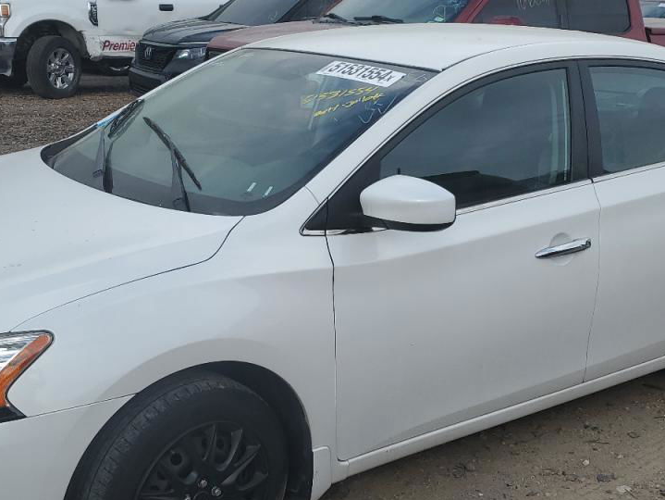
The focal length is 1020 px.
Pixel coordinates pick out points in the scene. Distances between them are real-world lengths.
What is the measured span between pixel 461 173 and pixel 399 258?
469mm

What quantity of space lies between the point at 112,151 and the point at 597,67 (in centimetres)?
191

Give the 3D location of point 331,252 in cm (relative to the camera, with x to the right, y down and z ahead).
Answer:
(0, 1, 314)

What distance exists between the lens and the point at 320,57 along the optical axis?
395cm

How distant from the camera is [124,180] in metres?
3.56

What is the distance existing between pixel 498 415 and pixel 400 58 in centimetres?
135

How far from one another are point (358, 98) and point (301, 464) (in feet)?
4.15

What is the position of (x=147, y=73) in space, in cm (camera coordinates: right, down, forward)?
(-216, -205, 1192)

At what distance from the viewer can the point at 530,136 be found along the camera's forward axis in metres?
3.78

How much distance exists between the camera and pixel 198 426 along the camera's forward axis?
9.35ft

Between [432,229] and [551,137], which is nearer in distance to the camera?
[432,229]

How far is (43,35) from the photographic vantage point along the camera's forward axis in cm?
1390

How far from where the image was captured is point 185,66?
1097 centimetres

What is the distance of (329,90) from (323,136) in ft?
1.05

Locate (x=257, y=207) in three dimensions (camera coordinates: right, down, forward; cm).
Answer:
(-23, -13, 318)

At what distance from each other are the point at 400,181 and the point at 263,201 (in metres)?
0.43

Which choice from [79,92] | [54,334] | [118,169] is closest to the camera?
[54,334]

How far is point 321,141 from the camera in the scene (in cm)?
340

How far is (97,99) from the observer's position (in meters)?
14.1

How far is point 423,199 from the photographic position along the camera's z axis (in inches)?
121

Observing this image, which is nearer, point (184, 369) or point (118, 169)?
point (184, 369)

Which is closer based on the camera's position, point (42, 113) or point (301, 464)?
point (301, 464)

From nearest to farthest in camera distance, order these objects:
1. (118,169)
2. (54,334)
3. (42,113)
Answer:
(54,334) → (118,169) → (42,113)
